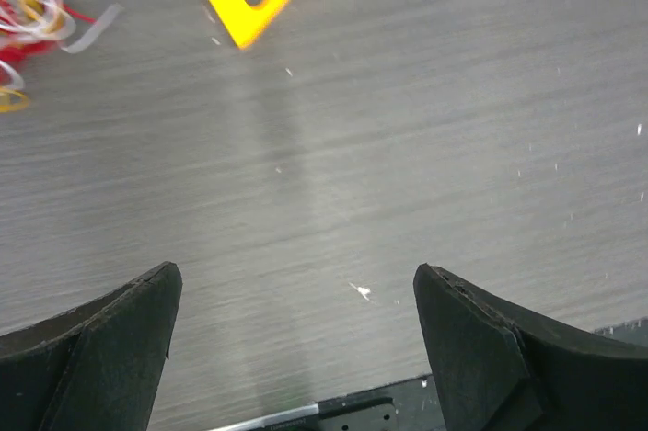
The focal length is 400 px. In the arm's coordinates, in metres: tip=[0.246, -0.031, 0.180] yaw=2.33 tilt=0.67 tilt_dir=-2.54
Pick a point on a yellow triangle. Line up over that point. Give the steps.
Yellow triangle: at (247, 18)
Spot straight below the gripper: (278, 199)
Gap right in the image ≈ -0.020 m
Gap up in the image ≈ 0.127 m
Image right, in the arm's axes = (cos(yaw), sin(yaw)) = (cos(2.33), sin(2.33)) = (-0.688, 0.725)
Image up, in the arm's axes = (-sin(yaw), cos(yaw)) = (-0.725, -0.688)
Move = gap right × image right + gap up × image up = -0.020 × (-0.688, 0.725) + 0.127 × (-0.725, -0.688) = (-0.078, -0.102) m
Target = tip + move = (0.246, -0.031) + (-0.078, -0.102) = (0.168, -0.133) m
Distance to move = √((-0.078)² + (-0.102)²) = 0.128 m
Lined up already (within 0.02 m)? 0.128 ≥ 0.02, so no
